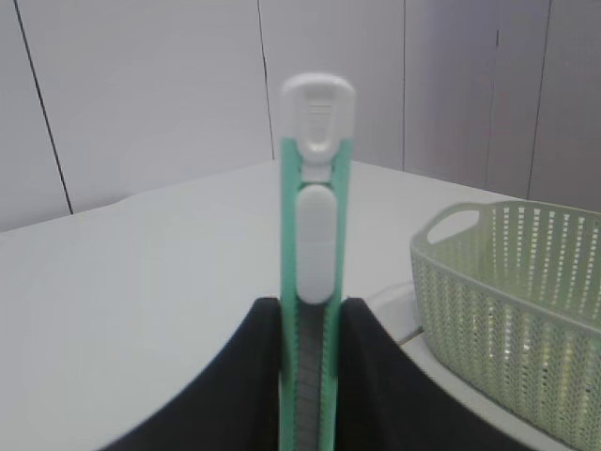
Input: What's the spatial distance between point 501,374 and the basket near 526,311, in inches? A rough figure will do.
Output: 2
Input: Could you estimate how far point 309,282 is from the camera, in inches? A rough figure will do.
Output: 4
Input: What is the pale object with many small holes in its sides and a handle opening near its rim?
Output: It is a basket.
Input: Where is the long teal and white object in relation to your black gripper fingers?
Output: The long teal and white object is between your black gripper fingers.
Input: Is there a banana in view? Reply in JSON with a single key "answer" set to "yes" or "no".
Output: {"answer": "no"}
